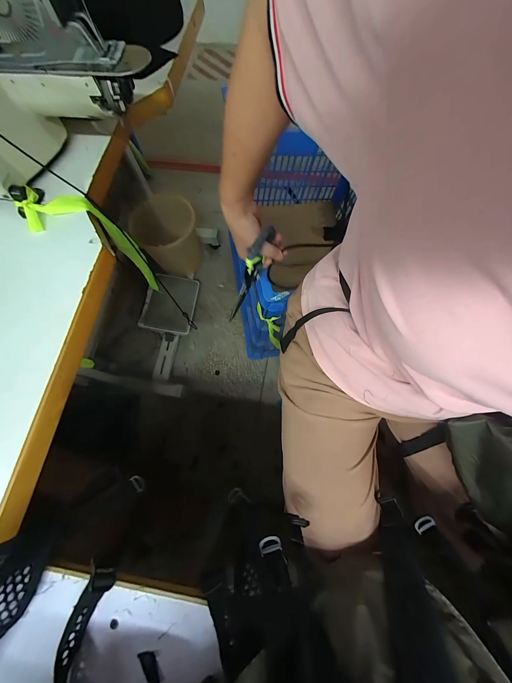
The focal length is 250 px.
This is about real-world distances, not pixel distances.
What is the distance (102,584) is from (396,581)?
309 mm

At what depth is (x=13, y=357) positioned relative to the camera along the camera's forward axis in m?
0.717

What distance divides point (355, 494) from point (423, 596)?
0.103 m

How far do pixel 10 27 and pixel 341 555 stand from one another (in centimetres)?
93.7

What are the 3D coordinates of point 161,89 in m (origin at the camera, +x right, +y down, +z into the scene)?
(-0.197, -0.527, 0.522)

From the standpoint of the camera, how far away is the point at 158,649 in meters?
0.252

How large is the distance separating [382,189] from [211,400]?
1005 millimetres

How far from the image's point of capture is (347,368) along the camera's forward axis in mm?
352

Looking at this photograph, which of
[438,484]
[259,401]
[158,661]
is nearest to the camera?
[158,661]

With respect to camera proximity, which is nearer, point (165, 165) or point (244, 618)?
point (244, 618)

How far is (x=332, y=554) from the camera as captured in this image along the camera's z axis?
11.84 inches

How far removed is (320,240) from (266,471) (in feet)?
3.926

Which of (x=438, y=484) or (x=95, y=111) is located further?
(x=438, y=484)

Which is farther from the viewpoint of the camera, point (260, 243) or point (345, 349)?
point (260, 243)

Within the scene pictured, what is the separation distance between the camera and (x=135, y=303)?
1176mm

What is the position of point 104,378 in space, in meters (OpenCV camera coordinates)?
(-0.527, 0.128, 0.873)

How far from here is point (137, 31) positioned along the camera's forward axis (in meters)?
0.675

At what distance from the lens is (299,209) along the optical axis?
1.308 meters

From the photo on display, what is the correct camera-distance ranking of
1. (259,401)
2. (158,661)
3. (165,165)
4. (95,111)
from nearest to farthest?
(158,661) < (95,111) < (259,401) < (165,165)

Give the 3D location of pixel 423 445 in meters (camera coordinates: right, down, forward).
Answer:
(0.297, 0.185, 0.444)

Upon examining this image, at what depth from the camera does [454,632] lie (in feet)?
0.775

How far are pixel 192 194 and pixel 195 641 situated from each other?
1.690m

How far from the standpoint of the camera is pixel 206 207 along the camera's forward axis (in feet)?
4.994
